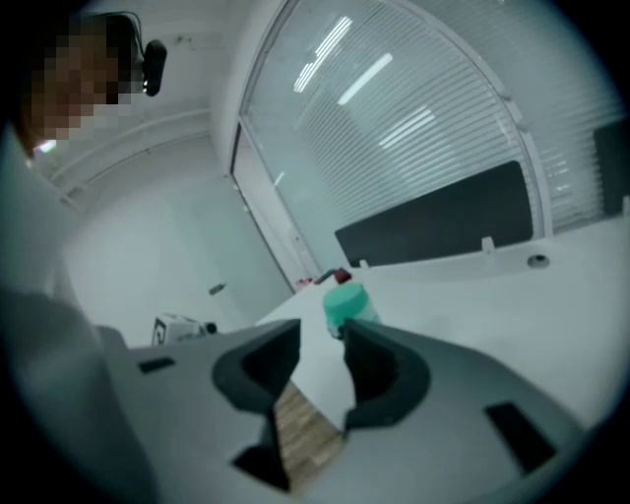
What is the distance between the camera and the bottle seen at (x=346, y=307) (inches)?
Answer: Depth: 6.0 inches.
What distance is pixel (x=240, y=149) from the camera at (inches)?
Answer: It's 91.5 inches away.
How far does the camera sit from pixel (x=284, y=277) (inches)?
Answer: Close to 80.2 inches.
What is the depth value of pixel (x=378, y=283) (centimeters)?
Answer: Pixel (x=378, y=283) sits about 58.1 centimeters away.
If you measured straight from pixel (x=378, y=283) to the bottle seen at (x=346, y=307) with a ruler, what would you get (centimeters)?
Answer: Somewhere around 49.1 centimeters.
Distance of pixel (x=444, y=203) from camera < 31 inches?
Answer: Yes.
